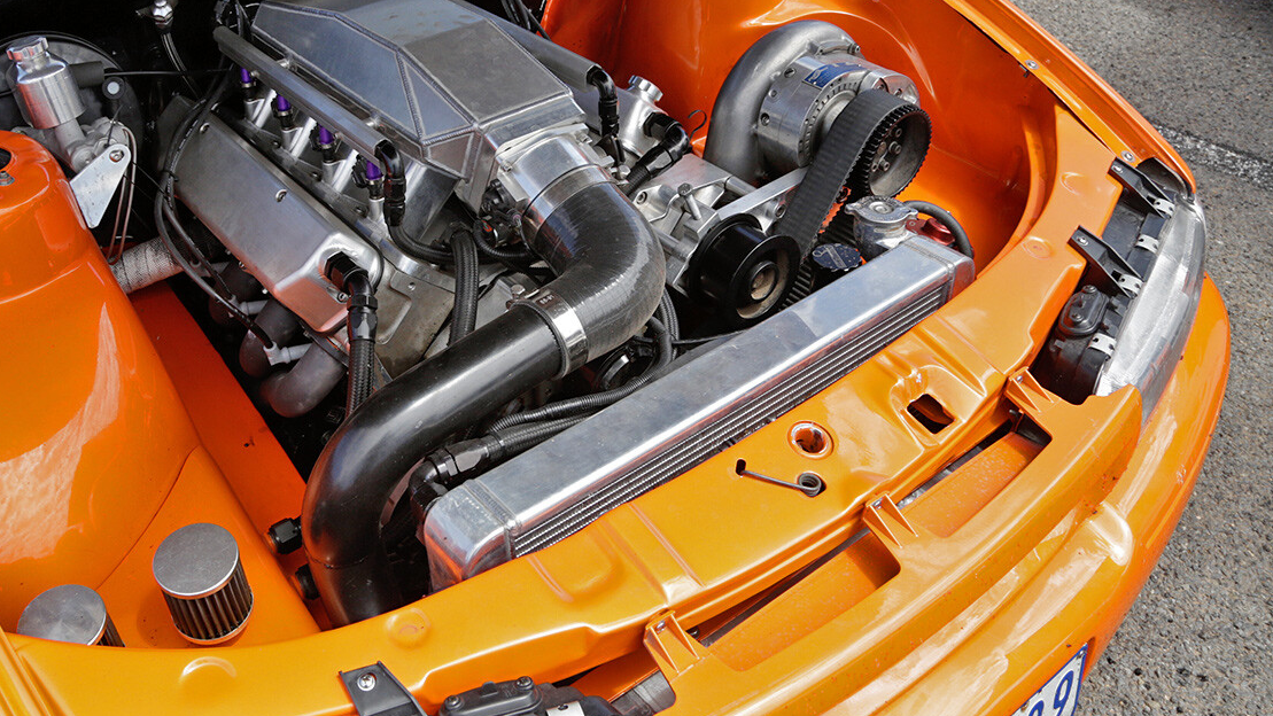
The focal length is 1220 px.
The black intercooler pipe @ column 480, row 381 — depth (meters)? 0.984
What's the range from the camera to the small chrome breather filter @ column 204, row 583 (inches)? 36.8
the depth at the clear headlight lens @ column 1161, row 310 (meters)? 1.106
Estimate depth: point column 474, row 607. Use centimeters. 86.6
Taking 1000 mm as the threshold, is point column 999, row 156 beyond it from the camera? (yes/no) Yes.
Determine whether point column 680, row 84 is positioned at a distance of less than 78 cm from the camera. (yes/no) No.
